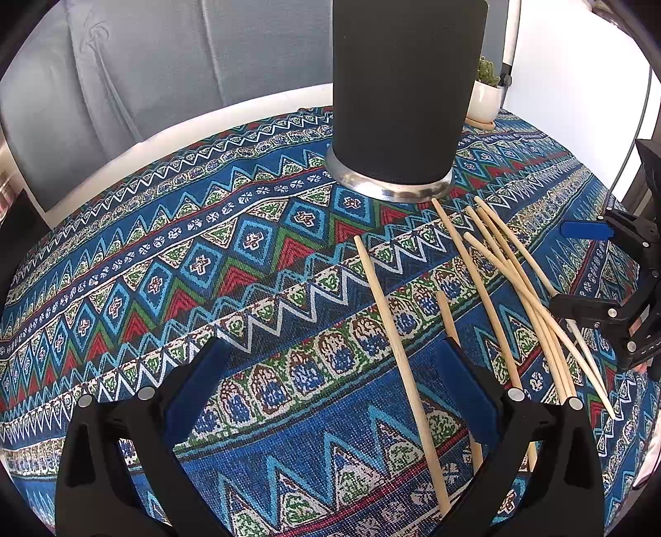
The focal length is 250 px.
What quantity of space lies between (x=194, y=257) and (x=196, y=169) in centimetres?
11.9

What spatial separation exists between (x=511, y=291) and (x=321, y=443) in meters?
0.14

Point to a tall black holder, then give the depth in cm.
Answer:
[403,91], 11.7 cm

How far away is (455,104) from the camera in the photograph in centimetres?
12.5

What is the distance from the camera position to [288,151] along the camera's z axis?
0.22m

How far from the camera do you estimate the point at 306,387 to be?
0.10 meters

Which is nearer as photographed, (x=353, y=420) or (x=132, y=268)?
(x=353, y=420)

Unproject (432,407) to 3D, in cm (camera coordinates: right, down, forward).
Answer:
(4.7, 6.2, 9.7)

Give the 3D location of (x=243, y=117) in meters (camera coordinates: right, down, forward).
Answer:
(-0.138, -0.246, 0.345)

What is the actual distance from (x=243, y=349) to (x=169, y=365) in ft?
0.14

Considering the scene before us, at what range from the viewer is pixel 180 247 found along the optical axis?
15.3cm

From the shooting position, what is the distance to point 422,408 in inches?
3.74

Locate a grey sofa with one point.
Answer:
(145, 83)

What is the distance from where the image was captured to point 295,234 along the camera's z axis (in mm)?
157

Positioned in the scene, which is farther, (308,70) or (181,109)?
(308,70)

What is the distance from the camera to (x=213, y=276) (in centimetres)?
13.9

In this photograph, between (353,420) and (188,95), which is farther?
(188,95)

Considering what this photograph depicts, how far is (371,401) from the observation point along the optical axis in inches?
3.95

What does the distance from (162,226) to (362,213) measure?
153 mm
